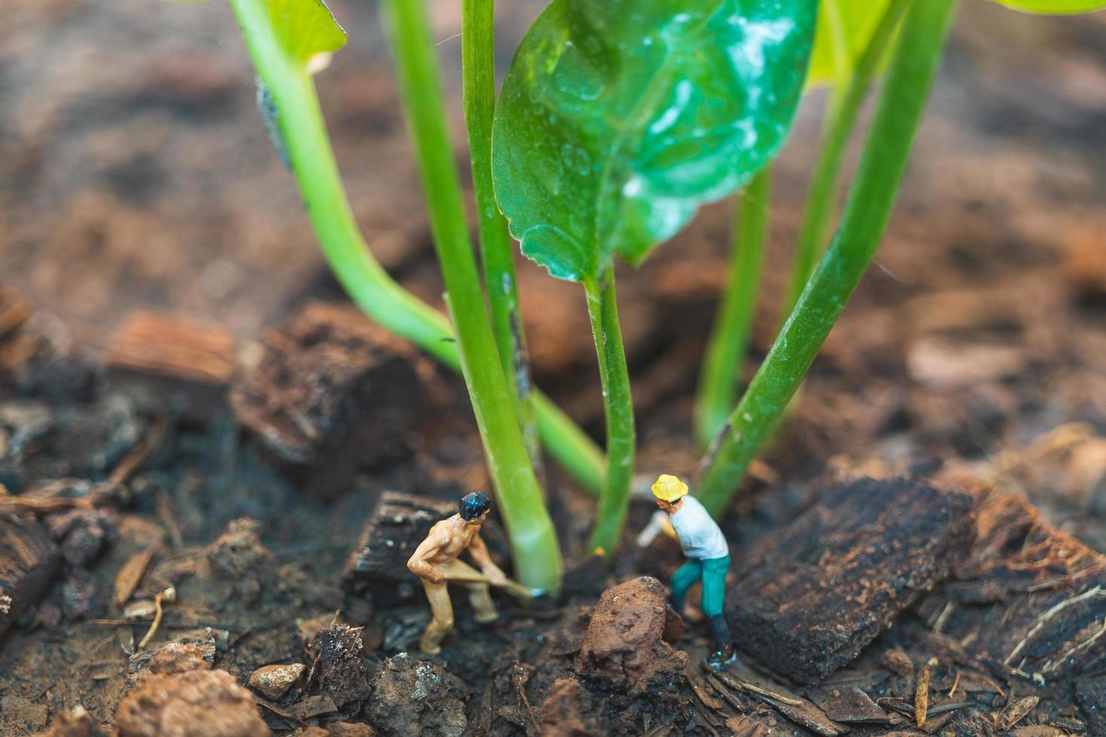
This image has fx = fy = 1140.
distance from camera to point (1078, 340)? In this image, the depth of point (1078, 340) is roughly 157 mm.
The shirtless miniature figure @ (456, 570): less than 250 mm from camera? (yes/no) yes
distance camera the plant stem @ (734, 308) From the lens, the plant stem @ (734, 308) is about 135 mm away.
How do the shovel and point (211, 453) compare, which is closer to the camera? Weighing the shovel against point (211, 453) for camera distance, the nearer is the shovel.
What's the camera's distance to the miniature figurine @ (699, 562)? The range from the camera to the miniature figurine @ (699, 562) is 106 mm.
